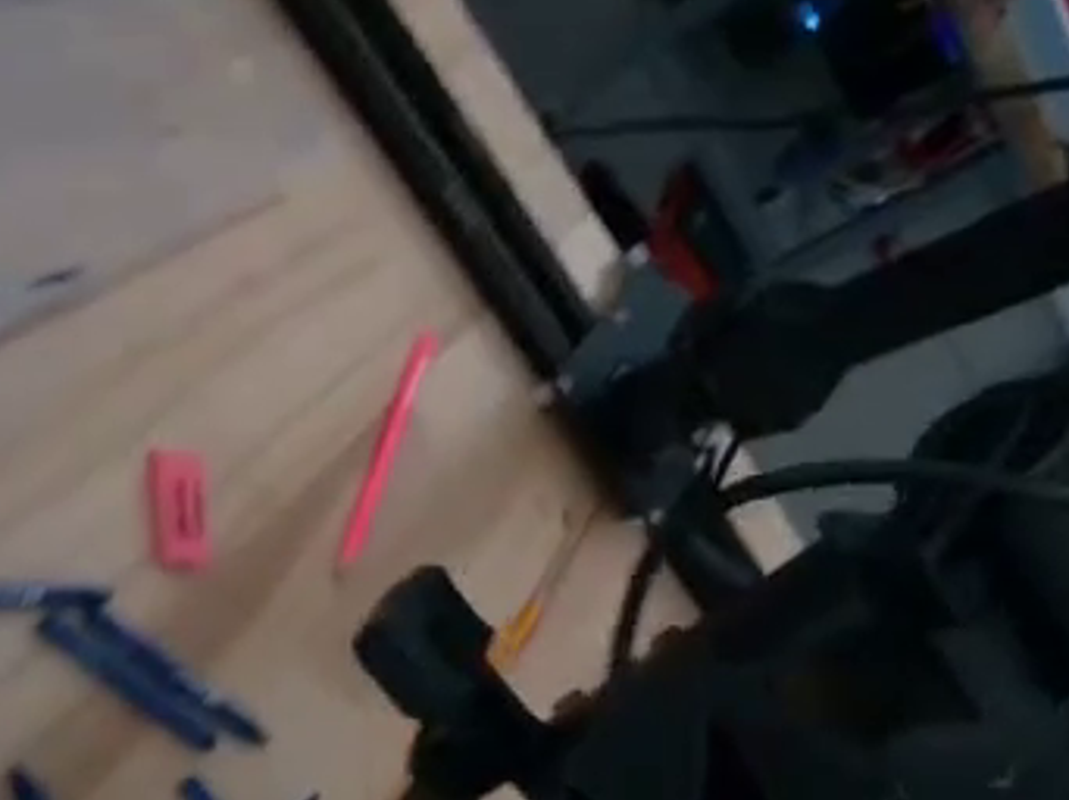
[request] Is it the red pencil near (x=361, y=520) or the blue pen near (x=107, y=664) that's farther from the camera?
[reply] the red pencil
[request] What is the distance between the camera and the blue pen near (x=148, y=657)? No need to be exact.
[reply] 389 mm
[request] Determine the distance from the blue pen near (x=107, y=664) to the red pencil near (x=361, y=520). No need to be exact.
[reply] 147 mm
